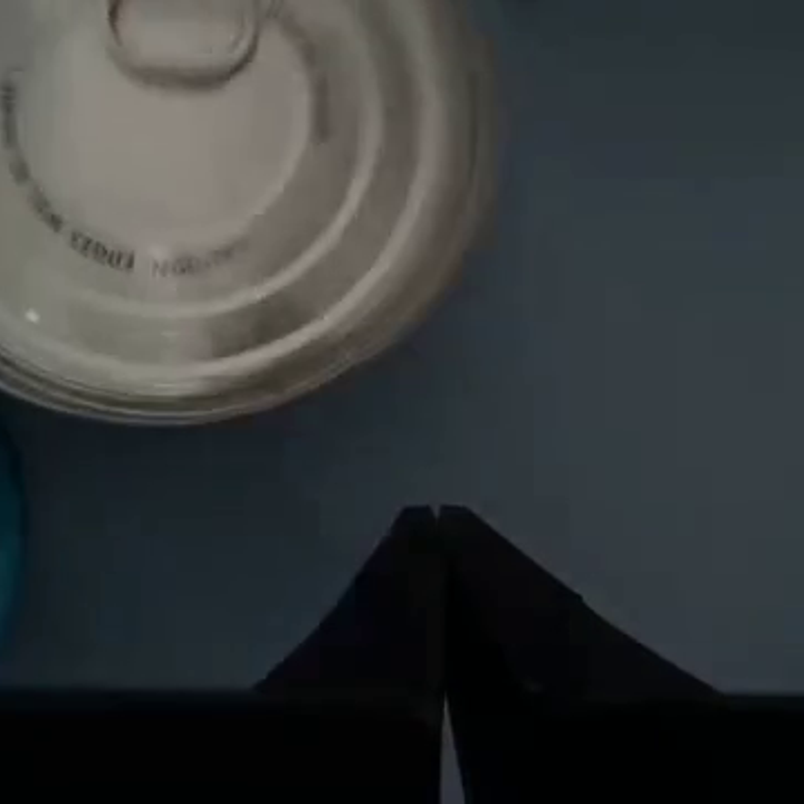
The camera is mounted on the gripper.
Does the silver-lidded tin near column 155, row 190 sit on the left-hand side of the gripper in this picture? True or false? True
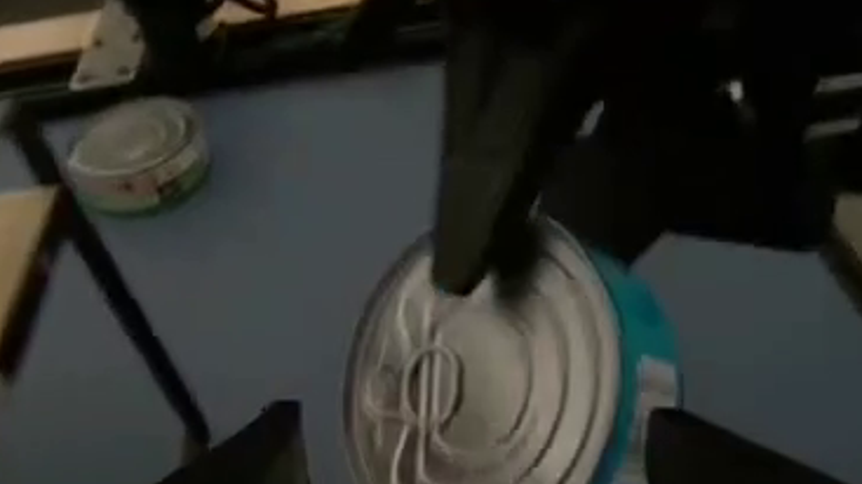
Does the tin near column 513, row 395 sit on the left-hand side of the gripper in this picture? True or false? False
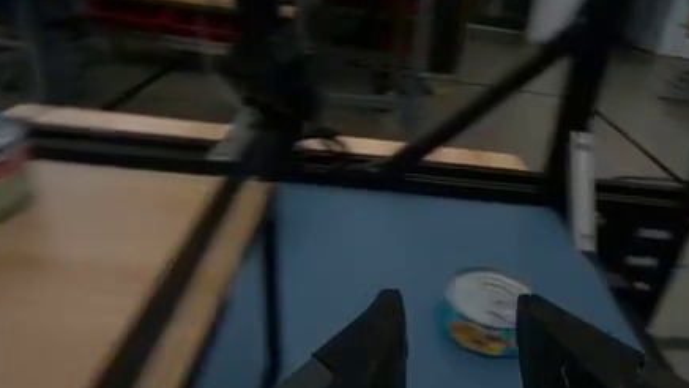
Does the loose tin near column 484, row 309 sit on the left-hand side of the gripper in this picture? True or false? False
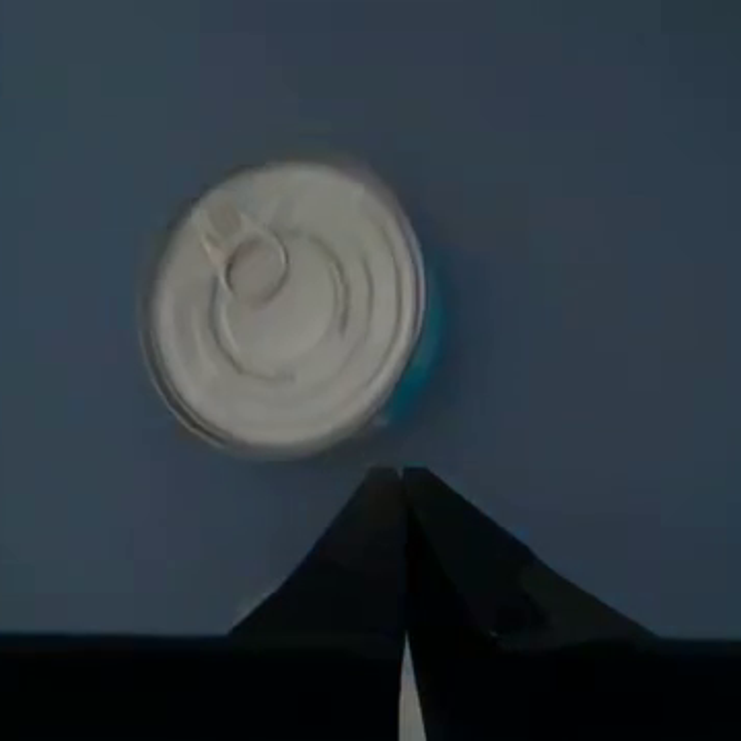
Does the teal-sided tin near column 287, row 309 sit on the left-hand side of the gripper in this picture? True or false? True
